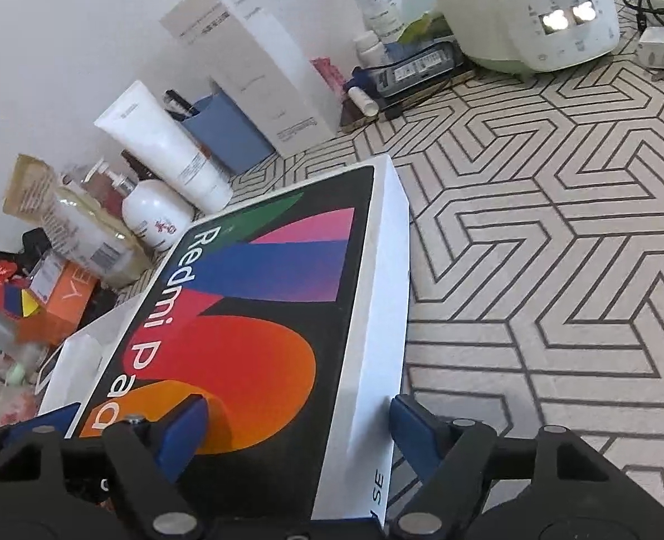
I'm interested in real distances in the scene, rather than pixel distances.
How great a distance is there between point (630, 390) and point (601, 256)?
71 mm

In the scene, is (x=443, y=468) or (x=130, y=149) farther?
(x=130, y=149)

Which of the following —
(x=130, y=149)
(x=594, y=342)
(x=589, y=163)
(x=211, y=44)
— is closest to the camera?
(x=594, y=342)

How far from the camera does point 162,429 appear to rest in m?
0.100

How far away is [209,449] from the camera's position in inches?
5.15

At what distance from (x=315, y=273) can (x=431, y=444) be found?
9.8cm

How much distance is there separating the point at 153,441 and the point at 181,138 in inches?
15.98

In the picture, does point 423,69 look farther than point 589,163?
Yes

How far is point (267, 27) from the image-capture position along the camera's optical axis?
1.181 feet

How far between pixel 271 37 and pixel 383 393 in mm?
360

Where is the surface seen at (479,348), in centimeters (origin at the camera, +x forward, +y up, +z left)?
(18.7, -3.6, -7.1)

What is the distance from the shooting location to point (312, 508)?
0.102 metres

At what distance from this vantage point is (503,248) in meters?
0.216

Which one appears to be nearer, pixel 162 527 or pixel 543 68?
pixel 162 527

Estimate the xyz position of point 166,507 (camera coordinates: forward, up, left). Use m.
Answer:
(0.055, -0.038, 0.026)

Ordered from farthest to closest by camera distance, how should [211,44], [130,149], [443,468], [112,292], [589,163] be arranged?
[112,292]
[130,149]
[211,44]
[589,163]
[443,468]

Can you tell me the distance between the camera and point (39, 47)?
410mm

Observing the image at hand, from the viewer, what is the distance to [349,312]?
153 mm

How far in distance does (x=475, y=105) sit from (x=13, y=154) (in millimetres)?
662

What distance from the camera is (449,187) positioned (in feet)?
0.894

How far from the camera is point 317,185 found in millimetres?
235

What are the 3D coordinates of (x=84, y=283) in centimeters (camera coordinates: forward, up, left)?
(52.1, -1.2, 35.2)

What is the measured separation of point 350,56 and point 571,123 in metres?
0.308
